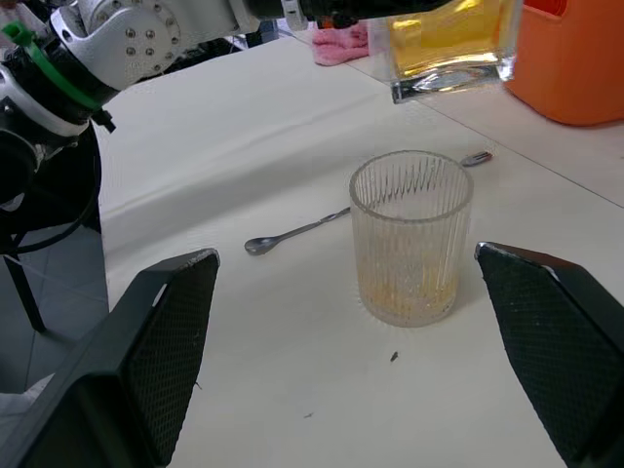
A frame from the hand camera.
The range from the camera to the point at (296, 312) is 27.2cm.
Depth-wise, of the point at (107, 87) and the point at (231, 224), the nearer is the point at (107, 87).
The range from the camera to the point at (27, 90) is 25.3cm.
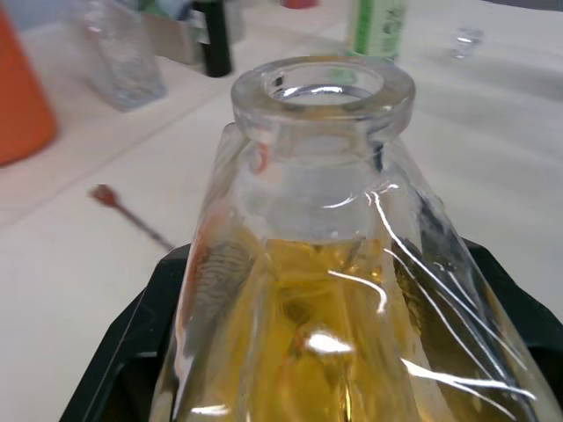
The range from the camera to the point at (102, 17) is 31.8cm.
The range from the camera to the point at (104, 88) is 36.7cm.
